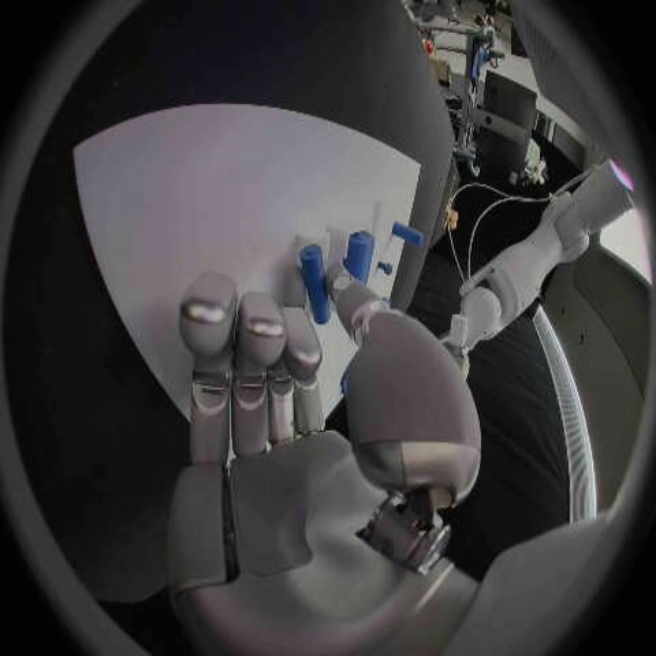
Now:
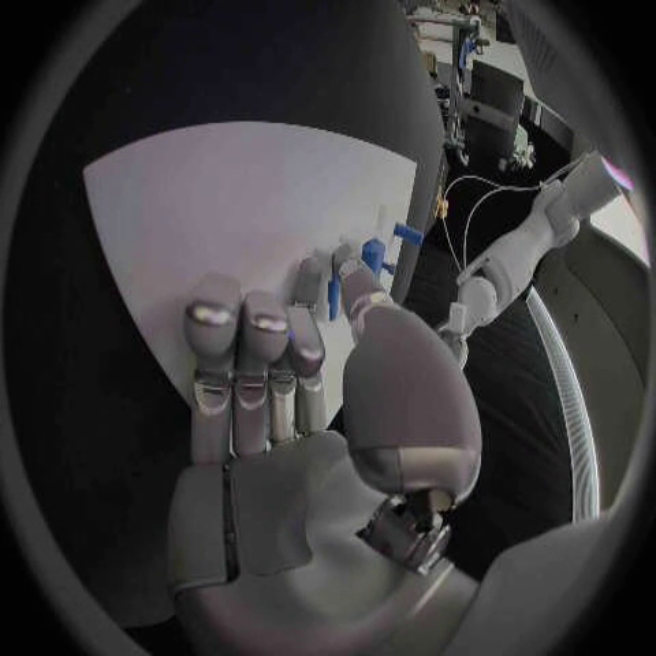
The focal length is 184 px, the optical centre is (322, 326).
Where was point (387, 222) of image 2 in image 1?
[383, 217]
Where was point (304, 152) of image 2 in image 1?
[286, 135]
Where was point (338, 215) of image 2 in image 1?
[326, 204]
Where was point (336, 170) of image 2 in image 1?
[325, 157]
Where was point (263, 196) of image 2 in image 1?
[239, 176]
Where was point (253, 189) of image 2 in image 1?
[229, 168]
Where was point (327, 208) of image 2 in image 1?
[313, 195]
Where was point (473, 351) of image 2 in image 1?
[474, 366]
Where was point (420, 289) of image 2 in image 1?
[425, 299]
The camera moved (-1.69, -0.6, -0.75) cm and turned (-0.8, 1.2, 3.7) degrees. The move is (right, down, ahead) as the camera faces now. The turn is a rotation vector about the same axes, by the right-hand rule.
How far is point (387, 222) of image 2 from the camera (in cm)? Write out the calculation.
Match in image 1: (383, 217)
Lens distortion: too large to triangulate
Depth ~ 22.1 cm
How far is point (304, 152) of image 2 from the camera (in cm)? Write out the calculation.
Match in image 1: (286, 135)
Lens distortion: too large to triangulate
Depth ~ 8.7 cm
